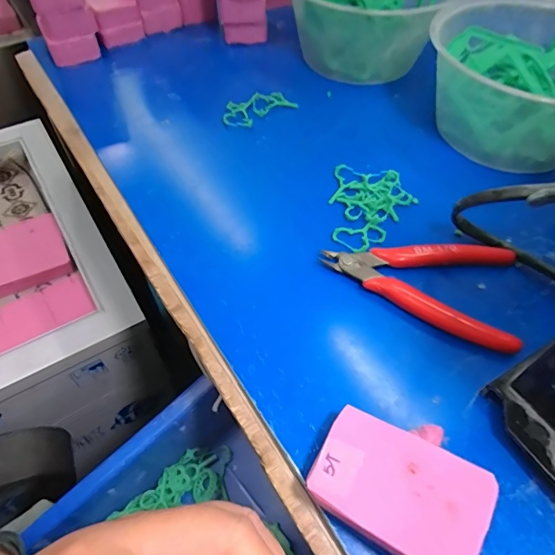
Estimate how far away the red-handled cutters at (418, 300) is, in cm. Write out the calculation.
Edge pixels: (336, 271), (516, 337)
Real size ≈ 12.4 cm
Size in pixels = √((516 - 336)² + (337 - 271)²) = 192 px
Focal length ≈ 430 px
Distance = focal length × real size / size in pixels = 430 × 12.4 / 192 = 27.8 cm
